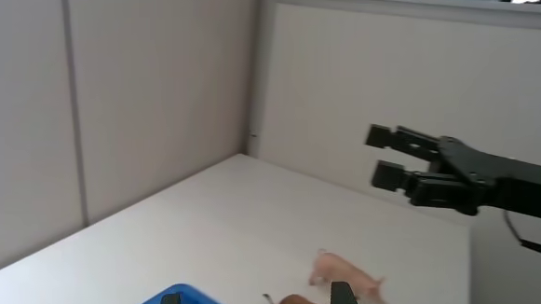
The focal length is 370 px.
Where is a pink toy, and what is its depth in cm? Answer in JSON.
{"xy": [331, 268], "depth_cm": 44.3}
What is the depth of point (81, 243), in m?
0.492
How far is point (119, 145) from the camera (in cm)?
54.6
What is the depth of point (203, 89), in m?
0.676
